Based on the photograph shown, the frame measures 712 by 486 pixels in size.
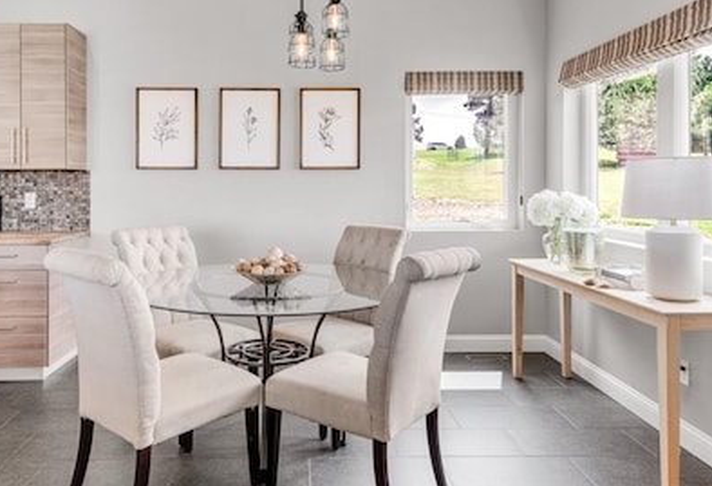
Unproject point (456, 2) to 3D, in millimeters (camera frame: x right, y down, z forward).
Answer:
(731, -1764, 4036)

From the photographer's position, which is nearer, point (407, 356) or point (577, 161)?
point (407, 356)

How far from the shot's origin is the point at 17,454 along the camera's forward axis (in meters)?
2.58

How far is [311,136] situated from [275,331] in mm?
1631

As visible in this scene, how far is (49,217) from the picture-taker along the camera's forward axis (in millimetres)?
3955

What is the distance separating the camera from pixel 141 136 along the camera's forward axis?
12.9 feet

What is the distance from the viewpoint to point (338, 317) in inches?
127

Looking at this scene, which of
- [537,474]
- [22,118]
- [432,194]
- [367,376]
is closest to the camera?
[367,376]

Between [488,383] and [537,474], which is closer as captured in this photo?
[537,474]

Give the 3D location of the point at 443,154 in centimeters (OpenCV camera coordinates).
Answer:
(66, -68, 426)

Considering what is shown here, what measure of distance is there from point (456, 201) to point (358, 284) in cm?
180

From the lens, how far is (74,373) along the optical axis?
372cm

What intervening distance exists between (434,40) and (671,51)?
1750 millimetres

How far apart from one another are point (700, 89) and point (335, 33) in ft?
5.88

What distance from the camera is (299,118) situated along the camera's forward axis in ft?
13.2

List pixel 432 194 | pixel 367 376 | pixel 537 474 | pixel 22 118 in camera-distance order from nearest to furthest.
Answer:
1. pixel 367 376
2. pixel 537 474
3. pixel 22 118
4. pixel 432 194

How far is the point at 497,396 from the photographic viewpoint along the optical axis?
3.39 metres

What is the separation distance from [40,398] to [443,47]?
11.4ft

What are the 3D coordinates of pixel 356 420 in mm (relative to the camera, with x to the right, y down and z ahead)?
(-2, 607, 2035)

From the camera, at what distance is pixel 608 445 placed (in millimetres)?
2807

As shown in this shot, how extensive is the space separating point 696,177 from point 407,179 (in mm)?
2238

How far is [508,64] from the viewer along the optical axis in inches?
162

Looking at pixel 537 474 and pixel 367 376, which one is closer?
pixel 367 376
